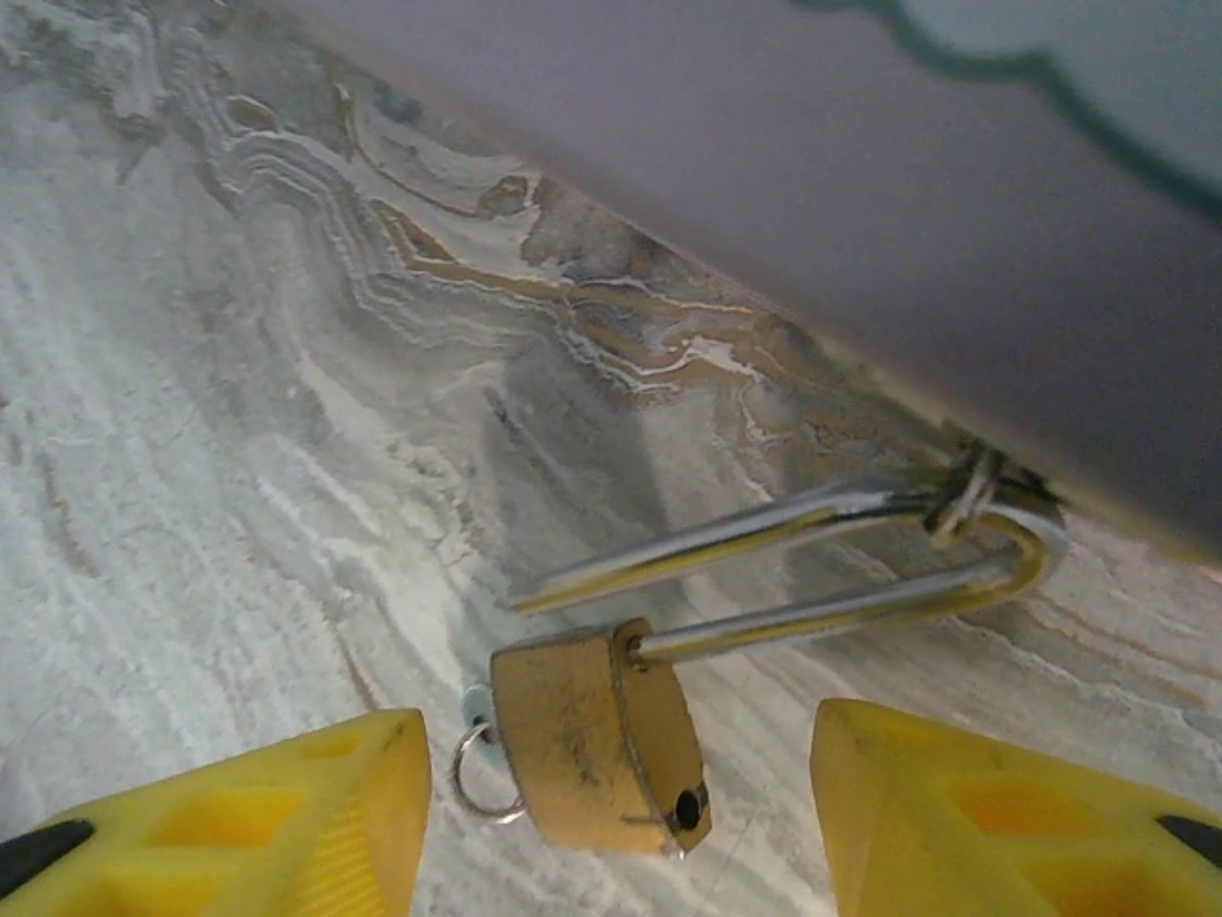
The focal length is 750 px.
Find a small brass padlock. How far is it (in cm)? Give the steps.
Location: (596, 734)
Edge pixels: (571, 631), (623, 850)
Apparent span = sqrt((623 - 571)**2 + (850 - 631)**2) = 225 px
Actual span ~ 3.0 cm
Depth = focal length * actual span / apparent span = 750 * 3.0 / 225 = 10.0 cm
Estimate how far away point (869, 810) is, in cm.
7.4
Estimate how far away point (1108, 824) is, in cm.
6.2
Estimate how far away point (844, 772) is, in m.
0.081
